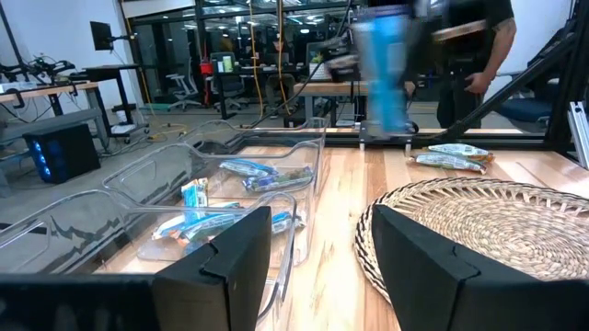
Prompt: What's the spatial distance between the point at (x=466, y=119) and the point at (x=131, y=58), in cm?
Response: 515.8 centimeters

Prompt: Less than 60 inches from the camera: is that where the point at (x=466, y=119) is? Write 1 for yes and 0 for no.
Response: 1

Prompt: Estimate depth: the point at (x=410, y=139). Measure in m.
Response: 0.707 meters

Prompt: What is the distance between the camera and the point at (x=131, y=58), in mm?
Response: 4589 millimeters

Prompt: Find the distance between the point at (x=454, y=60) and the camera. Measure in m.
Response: 0.338 meters

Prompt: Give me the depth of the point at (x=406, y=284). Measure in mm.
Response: 80 millimeters

